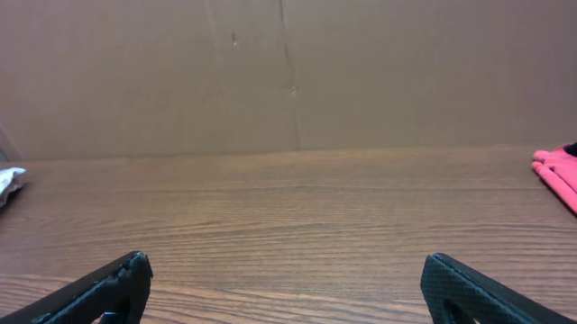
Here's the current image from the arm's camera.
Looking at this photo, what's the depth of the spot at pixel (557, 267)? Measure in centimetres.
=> I'd estimate 29.6 centimetres.
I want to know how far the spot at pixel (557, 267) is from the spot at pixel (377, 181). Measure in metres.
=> Looks like 0.243 metres.
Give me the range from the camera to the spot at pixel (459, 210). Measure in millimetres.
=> It's roughly 397 millimetres from the lens.
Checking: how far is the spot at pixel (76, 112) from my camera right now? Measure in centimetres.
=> Roughly 71.3 centimetres.
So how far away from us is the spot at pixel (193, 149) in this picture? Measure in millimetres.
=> Roughly 696 millimetres from the viewpoint.
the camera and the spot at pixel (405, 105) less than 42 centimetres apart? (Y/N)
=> N
